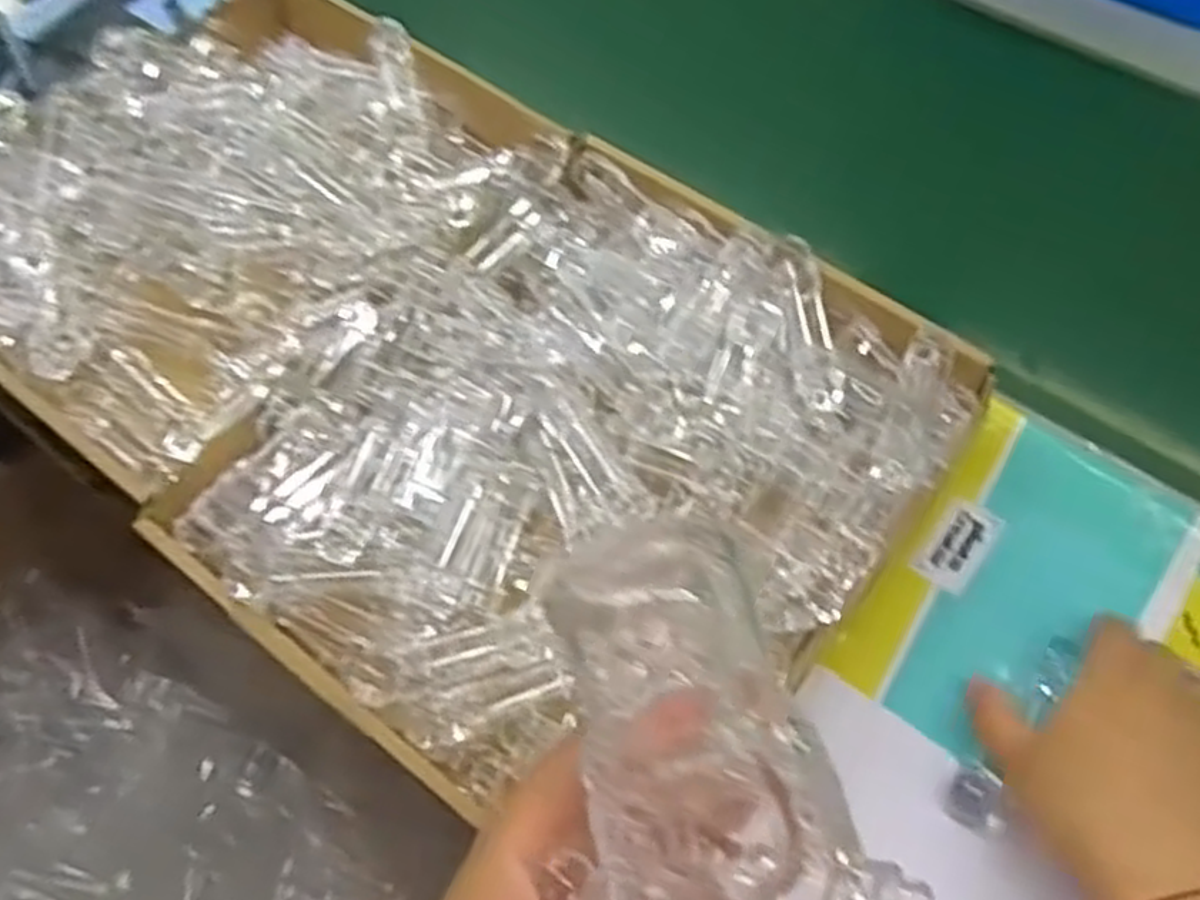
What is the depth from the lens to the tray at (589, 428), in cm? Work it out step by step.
Opposite edges: (793, 240), (342, 707)
Physical size across the view ≈ 30.8 cm
Size in pixels = √((793 − 342)² + (707 − 240)²) = 649 px
Focal length ≈ 1030 px
Distance = focal length × physical size ÷ size in pixels = 1030 × 30.8 ÷ 649 = 48.9 cm
